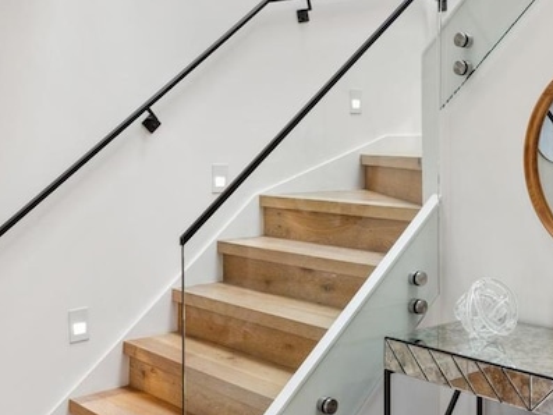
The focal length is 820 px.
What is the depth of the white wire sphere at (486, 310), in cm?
254.7
